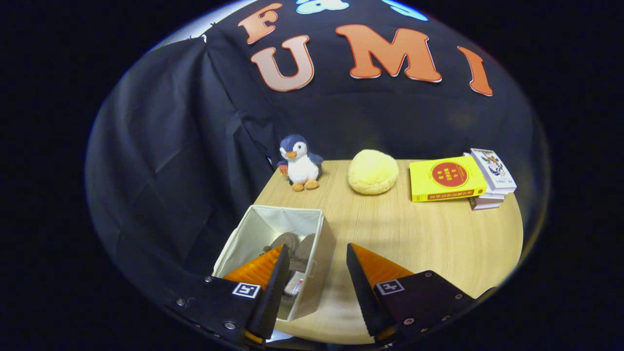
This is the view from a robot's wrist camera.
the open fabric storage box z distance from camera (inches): 16.5
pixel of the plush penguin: 301,163
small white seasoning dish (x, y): Can't see any small white seasoning dish.
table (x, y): 419,244
